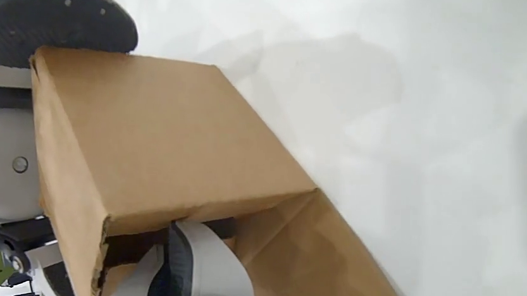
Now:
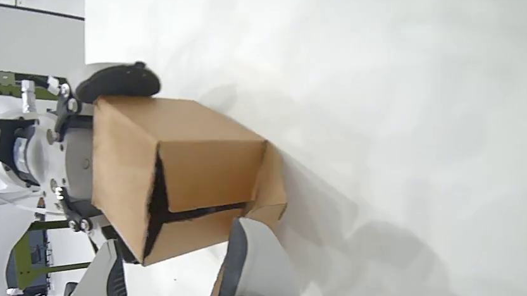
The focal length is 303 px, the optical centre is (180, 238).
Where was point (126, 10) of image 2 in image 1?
out of view
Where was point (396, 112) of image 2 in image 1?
out of view
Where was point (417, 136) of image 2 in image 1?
out of view
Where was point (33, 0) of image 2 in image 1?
out of view
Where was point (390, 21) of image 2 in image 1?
out of view
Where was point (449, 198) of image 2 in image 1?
out of view
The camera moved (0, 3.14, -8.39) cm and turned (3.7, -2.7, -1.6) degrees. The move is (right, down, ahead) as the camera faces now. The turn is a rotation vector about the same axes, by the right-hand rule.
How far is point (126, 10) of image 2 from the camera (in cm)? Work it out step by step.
In image 1: out of view, so can't triangulate
Depth ~ 35.3 cm
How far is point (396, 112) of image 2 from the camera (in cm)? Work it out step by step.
In image 1: out of view, so can't triangulate
Depth ~ 11.8 cm
